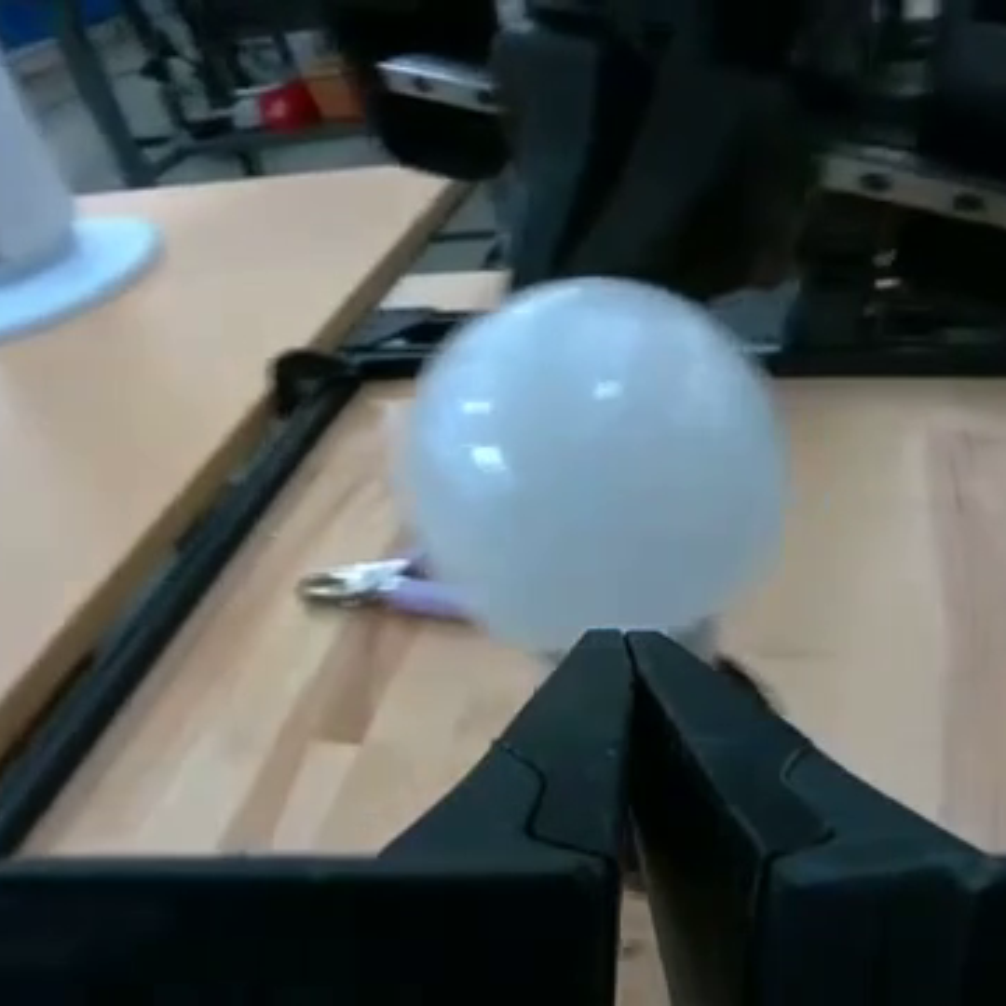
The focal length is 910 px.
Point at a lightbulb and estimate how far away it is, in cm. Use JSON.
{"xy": [593, 445], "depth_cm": 12.6}
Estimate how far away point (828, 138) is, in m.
0.197
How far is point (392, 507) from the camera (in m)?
0.599
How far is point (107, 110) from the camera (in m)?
2.695
